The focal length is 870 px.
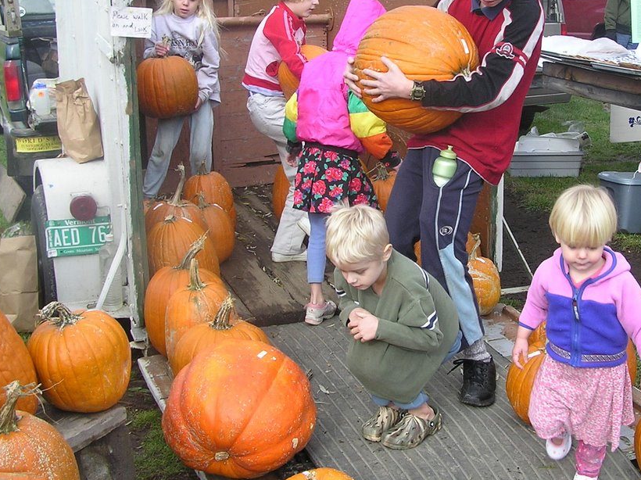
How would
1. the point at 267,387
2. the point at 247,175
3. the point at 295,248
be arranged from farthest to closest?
1. the point at 247,175
2. the point at 295,248
3. the point at 267,387

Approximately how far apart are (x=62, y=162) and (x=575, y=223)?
112 inches

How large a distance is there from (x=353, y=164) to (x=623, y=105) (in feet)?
6.36

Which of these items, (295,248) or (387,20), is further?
(295,248)

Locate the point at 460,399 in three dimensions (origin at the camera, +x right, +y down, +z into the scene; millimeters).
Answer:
(617, 707, 3843)

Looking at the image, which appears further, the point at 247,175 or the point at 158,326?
the point at 247,175

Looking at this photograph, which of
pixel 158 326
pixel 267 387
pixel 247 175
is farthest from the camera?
pixel 247 175

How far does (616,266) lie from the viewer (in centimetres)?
297

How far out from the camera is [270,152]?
7.10 metres

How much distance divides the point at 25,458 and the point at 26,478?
6 centimetres

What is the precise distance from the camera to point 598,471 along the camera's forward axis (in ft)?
10.4

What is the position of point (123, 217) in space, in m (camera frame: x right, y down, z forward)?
(-1.00, -0.11, 4.43)

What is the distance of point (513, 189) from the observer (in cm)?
792

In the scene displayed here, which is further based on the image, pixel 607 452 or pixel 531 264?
pixel 531 264

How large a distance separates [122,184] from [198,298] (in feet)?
2.51

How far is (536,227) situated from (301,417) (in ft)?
13.5

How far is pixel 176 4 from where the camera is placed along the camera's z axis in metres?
5.78

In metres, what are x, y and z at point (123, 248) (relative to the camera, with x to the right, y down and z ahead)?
(-0.99, 0.04, 4.44)

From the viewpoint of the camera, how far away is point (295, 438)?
10.8ft

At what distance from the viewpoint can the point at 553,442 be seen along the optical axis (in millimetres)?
3405

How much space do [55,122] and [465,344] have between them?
303 centimetres

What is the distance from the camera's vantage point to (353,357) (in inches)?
135

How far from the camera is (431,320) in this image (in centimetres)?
326
